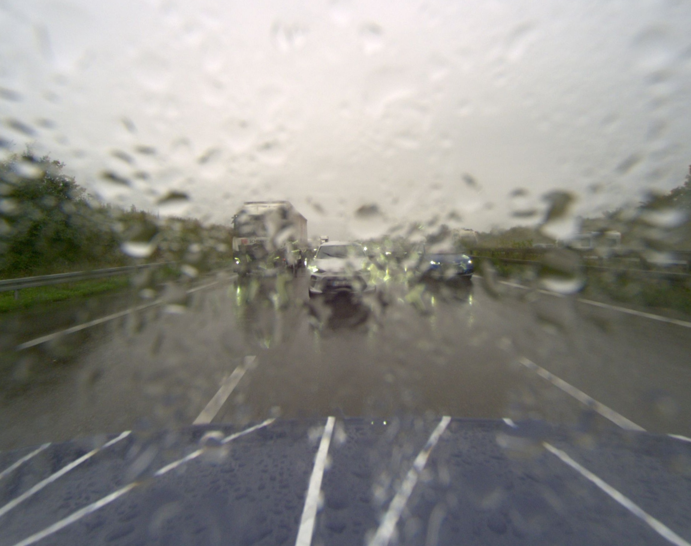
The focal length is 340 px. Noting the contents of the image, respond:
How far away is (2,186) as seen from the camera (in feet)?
42.0

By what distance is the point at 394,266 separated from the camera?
89.7 ft

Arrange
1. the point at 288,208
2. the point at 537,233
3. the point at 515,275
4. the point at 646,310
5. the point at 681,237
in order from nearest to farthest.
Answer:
the point at 646,310, the point at 515,275, the point at 288,208, the point at 681,237, the point at 537,233

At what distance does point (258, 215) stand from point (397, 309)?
10.6m

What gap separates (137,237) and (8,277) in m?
12.1

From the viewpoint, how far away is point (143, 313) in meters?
8.79

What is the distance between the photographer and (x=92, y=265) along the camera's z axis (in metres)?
17.3

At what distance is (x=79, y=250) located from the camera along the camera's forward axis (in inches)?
683

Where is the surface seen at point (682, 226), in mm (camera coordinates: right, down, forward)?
(33589, -4736, 35319)

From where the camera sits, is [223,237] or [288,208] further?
[223,237]

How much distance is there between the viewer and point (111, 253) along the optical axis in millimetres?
19320

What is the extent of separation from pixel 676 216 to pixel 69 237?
5566cm

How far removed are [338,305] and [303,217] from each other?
19.7 metres

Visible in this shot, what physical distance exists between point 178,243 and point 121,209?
5.26 m

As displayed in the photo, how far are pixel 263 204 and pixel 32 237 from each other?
10274 mm

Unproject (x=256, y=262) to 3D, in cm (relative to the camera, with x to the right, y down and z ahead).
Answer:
(-439, -53, 1656)

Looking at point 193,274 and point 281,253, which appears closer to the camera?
point 281,253

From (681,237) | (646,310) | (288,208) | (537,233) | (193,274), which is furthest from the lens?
(537,233)

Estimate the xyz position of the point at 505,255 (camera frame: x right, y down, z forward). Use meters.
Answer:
(7.80, -0.91, 17.10)

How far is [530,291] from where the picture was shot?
10.8 metres

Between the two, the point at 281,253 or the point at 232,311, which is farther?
the point at 281,253

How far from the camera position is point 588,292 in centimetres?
966

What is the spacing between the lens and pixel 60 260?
1534 cm
